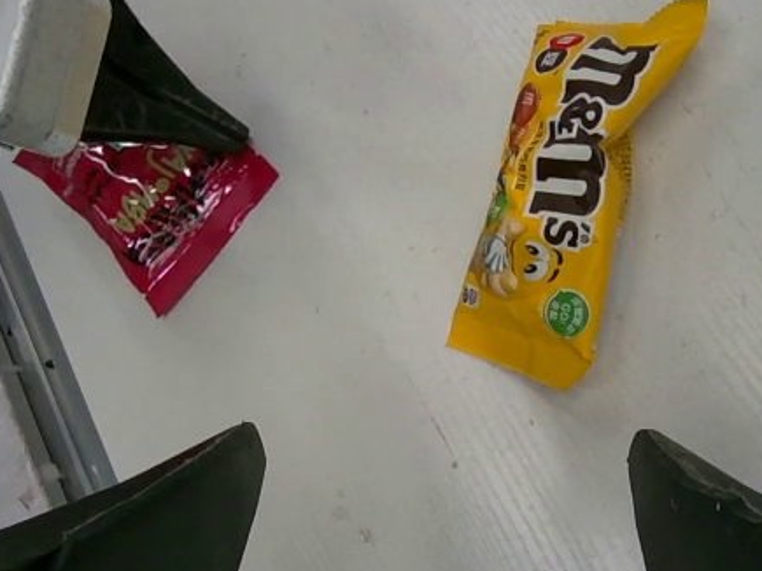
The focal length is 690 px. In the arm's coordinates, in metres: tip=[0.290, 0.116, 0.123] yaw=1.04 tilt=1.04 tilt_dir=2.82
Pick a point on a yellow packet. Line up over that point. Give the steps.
Yellow packet: pixel (533, 293)
Going straight down, the gripper lands at: (554, 447)
Error right in the image ≈ -0.002 m
Error up in the image ≈ 0.052 m
Image right, in the arm's axes = (cos(yaw), sin(yaw)) = (cos(1.04), sin(1.04)) = (0.506, 0.862)
Image up, in the arm's axes = (-sin(yaw), cos(yaw)) = (-0.862, 0.506)
Move = error right × image right + error up × image up = -0.002 × (0.506, 0.862) + 0.052 × (-0.862, 0.506) = (-0.046, 0.025) m
New position = tip + move = (0.290, 0.116) + (-0.046, 0.025) = (0.244, 0.141) m
Distance to move = √((-0.046)² + 0.025²) = 0.052 m
Lined up before the move (within 0.02 m)? 0.052 ≥ 0.02, so no
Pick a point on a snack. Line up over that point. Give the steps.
Snack: pixel (167, 205)
Going straight down, the gripper lands at: (554, 447)
Error right in the image ≈ -0.175 m
Error up in the image ≈ 0.107 m
Image right, in the arm's axes = (cos(yaw), sin(yaw)) = (cos(1.04), sin(1.04)) = (0.506, 0.862)
Image up, in the arm's axes = (-sin(yaw), cos(yaw)) = (-0.862, 0.506)
Move = error right × image right + error up × image up = -0.175 × (0.506, 0.862) + 0.107 × (-0.862, 0.506) = (-0.181, -0.097) m
New position = tip + move = (0.290, 0.116) + (-0.181, -0.097) = (0.109, 0.019) m
Distance to move = √((-0.181)² + (-0.097)²) = 0.205 m
Lined up before the move (within 0.02 m)? 0.205 ≥ 0.02, so no
